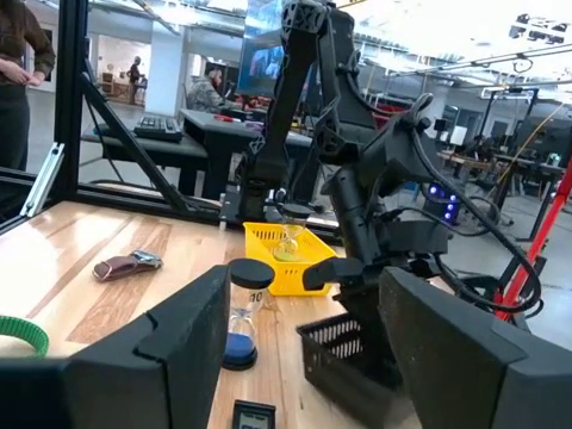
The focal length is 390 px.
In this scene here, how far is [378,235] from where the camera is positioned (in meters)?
0.412

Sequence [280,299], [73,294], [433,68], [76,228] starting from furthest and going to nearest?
[433,68]
[76,228]
[280,299]
[73,294]

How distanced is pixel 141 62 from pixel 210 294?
14.612ft

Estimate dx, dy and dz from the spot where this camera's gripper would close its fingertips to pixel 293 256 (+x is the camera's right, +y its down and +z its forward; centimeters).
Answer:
(0.5, 4.8, 50.9)

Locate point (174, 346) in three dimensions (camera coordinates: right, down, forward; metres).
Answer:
(-0.018, 0.021, 0.062)

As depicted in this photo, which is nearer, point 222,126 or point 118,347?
point 118,347

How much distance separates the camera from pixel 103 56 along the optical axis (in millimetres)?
3927

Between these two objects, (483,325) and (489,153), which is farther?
(489,153)

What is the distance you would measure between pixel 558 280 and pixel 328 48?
3897mm

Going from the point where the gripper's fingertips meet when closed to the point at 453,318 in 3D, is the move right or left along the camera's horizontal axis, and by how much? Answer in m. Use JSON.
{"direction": "right", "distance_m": 0.025}

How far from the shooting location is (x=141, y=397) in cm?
5.0

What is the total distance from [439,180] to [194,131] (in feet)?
3.485

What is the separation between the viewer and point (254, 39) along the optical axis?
173.9 cm

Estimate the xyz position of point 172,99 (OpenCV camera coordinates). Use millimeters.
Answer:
(-1207, -1216, 4067)

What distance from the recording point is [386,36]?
13.538 feet

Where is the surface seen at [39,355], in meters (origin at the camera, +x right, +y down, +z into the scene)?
(-0.212, 0.121, 0.322)

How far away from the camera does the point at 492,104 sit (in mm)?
4304

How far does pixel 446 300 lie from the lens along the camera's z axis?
0.273ft

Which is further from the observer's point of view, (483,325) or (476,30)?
(476,30)

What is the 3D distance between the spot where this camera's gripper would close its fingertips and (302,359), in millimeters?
302

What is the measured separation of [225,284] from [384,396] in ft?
0.925

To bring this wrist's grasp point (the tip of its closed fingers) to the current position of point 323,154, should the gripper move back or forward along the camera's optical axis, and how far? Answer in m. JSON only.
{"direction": "forward", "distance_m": 0.357}

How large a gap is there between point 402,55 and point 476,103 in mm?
982

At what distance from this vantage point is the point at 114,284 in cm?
47.5

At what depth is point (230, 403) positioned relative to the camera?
0.333 metres

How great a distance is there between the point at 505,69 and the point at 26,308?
4.822m

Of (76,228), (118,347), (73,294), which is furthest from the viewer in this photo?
(76,228)
